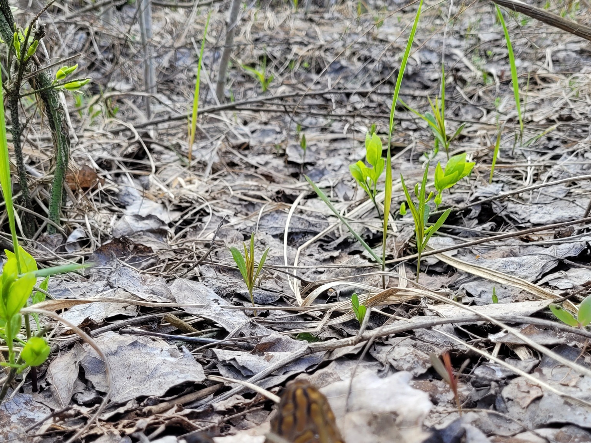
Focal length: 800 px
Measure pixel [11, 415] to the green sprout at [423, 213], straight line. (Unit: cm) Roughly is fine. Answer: roughly 26 centimeters
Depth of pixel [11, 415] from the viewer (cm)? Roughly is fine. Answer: Maybe 42 centimeters.
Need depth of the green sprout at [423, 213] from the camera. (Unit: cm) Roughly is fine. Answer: About 48 centimeters from the camera.
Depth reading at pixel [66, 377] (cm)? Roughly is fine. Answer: Somewhere near 44 centimeters.
